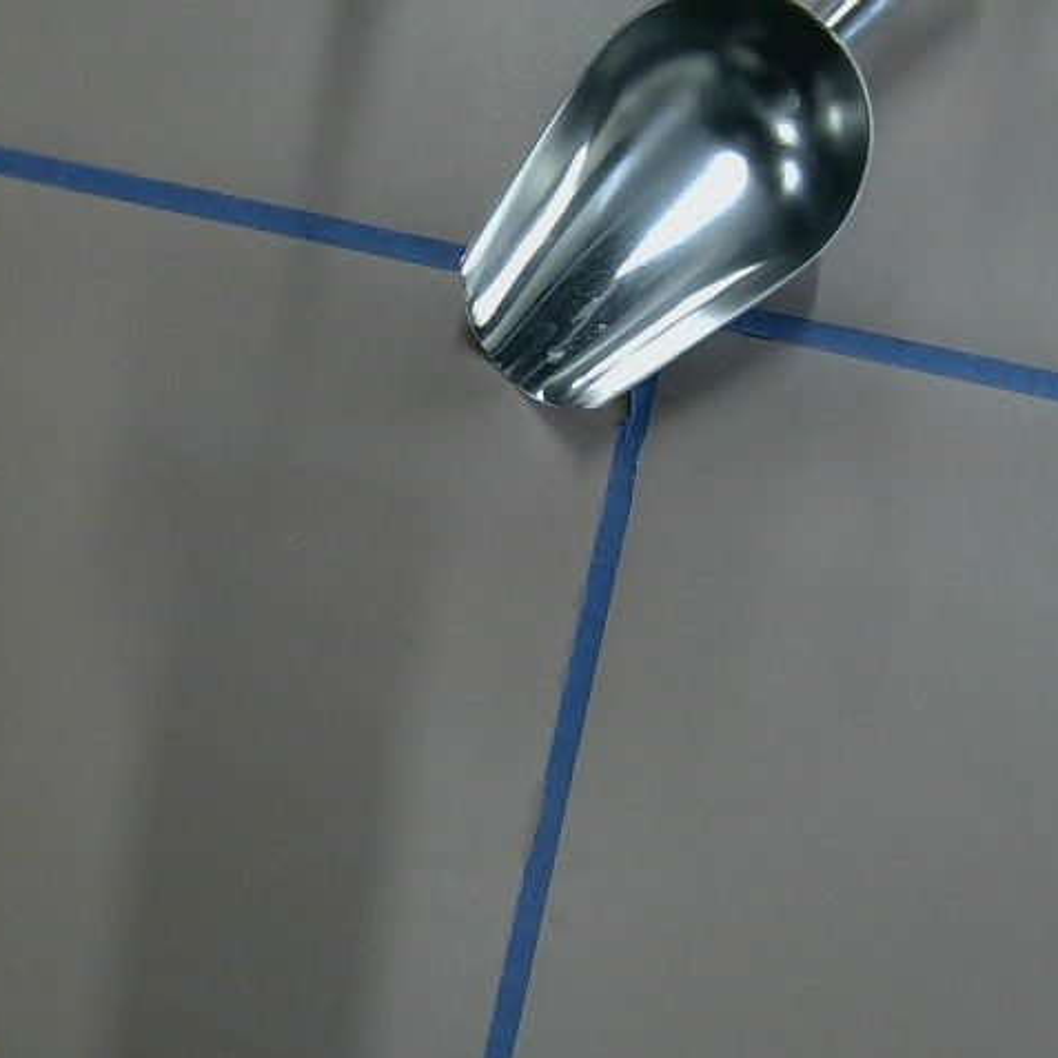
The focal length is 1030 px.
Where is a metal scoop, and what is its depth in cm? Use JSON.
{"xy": [697, 167], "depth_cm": 34.5}
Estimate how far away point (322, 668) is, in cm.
37.0
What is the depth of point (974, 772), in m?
0.370
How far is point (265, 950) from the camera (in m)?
0.370
